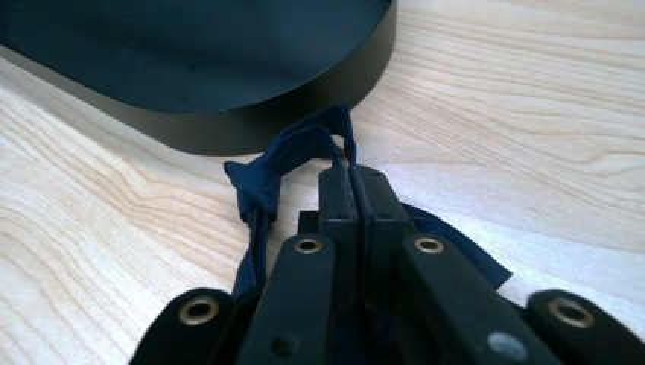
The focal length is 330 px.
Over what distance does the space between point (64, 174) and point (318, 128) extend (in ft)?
0.41

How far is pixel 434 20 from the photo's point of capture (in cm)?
16.8

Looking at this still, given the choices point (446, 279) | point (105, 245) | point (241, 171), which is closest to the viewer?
point (446, 279)

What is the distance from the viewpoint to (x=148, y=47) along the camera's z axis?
187mm

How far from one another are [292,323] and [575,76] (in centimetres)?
15.8

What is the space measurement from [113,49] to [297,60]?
114mm

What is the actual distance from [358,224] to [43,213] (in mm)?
148

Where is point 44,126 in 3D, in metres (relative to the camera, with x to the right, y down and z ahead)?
(-0.145, -0.030, 0.172)

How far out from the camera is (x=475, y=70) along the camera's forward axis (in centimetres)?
14.9

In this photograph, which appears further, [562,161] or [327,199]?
[562,161]

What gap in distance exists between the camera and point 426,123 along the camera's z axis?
0.14 metres

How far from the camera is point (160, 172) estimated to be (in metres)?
0.15

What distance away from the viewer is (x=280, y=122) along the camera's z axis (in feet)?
0.40

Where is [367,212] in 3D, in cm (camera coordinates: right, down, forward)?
(1.1, 0.7, 8.1)

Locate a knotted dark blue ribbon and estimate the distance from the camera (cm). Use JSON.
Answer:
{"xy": [282, 163], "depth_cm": 12.1}

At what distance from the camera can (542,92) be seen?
13.9cm

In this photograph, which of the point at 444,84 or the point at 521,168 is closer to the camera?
the point at 521,168

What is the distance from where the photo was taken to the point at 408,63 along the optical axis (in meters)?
0.16

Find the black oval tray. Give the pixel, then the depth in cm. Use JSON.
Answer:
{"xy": [228, 120], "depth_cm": 12.1}
